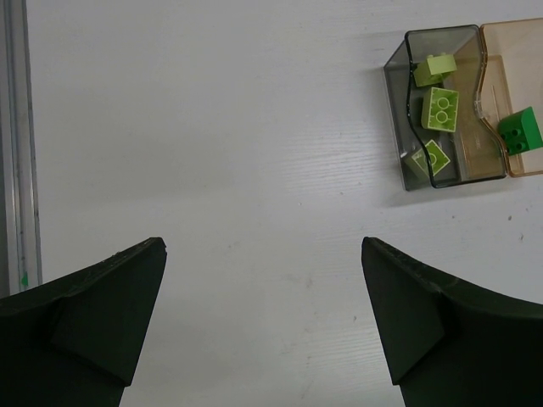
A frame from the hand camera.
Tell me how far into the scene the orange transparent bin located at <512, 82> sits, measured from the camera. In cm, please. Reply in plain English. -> 40.0 centimetres, roughly.
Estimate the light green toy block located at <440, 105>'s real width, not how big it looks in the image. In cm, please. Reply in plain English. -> About 3.7 centimetres across.
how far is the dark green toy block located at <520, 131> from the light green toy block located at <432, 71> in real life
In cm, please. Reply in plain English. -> That's roughly 11.9 centimetres.
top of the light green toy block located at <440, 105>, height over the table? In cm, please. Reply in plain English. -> Its top is 2.6 centimetres up.
